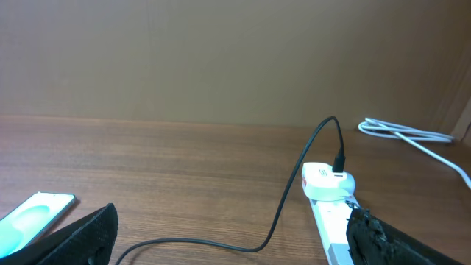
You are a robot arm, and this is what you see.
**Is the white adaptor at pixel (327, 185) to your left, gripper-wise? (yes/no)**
no

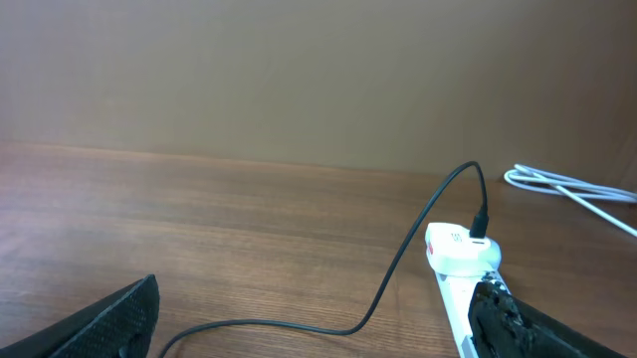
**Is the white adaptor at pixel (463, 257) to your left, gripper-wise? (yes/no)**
no

